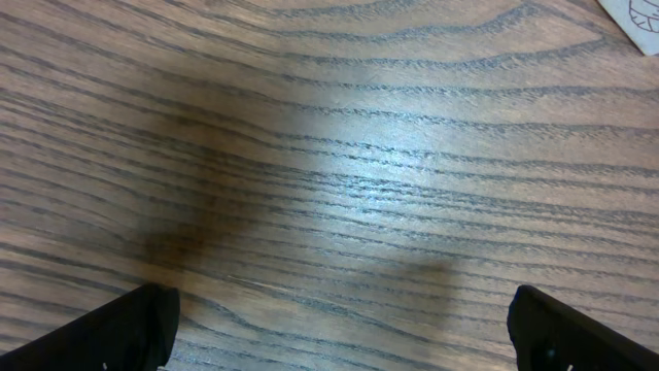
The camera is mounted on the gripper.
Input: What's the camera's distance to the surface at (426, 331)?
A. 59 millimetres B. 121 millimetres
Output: B.
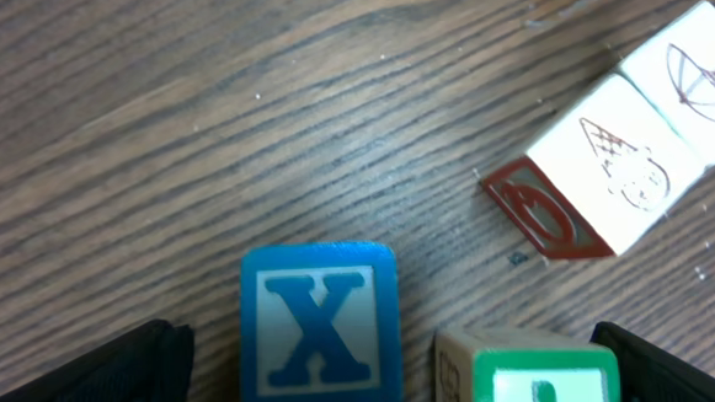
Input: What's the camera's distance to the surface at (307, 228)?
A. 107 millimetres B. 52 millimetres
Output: A.
